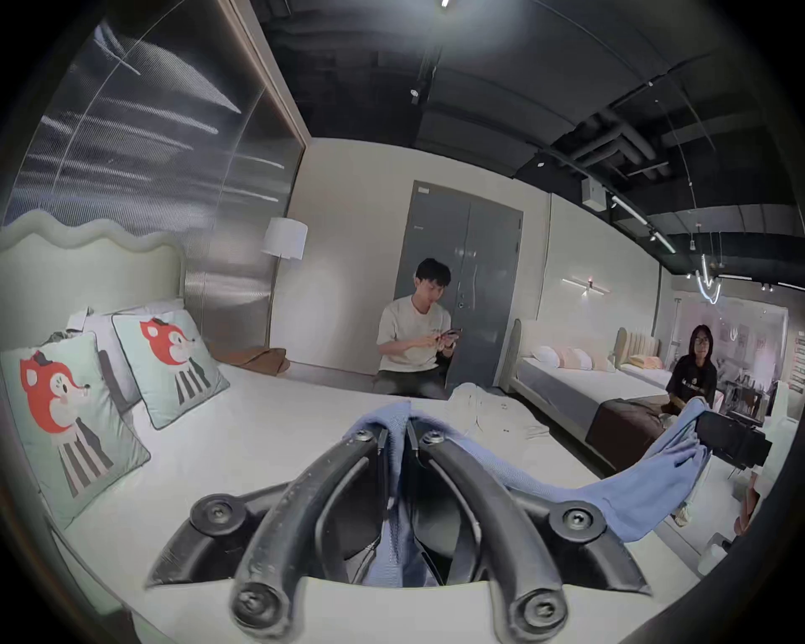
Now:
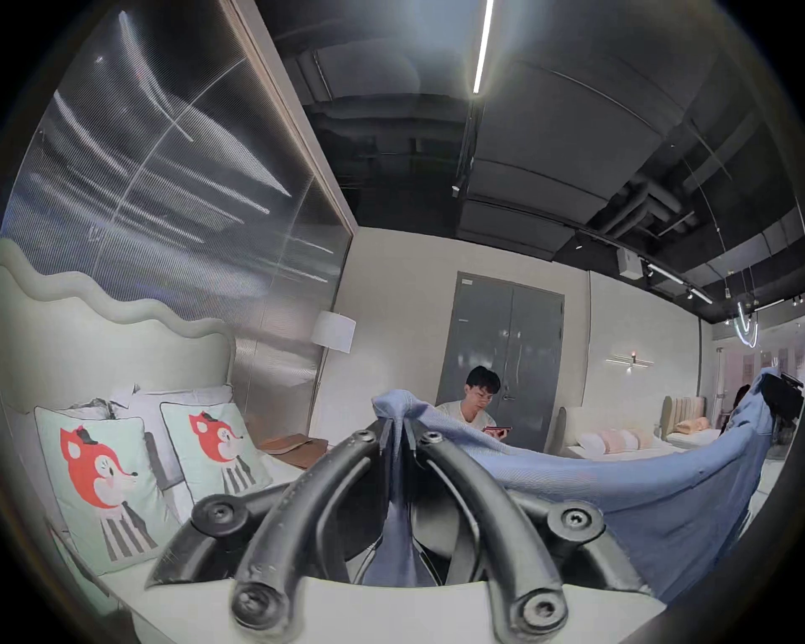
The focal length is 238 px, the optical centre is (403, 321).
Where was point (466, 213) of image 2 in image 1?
[425, 122]
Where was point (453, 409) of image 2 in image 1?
[404, 306]
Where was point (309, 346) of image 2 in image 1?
[262, 259]
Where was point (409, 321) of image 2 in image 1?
[363, 229]
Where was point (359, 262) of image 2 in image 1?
[312, 173]
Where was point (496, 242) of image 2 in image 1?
[456, 154]
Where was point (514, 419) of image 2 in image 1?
[470, 328]
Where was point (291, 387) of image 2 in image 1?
[246, 302]
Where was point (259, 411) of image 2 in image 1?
[216, 329]
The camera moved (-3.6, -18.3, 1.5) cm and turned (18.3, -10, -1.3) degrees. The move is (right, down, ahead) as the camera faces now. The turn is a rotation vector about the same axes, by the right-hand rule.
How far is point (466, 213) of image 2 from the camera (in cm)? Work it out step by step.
In image 1: (425, 122)
Lens distortion: too large to triangulate
Depth ≈ 233.1 cm
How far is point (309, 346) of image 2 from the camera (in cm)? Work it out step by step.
In image 1: (262, 259)
Lens distortion: too large to triangulate
Depth ≈ 229.4 cm
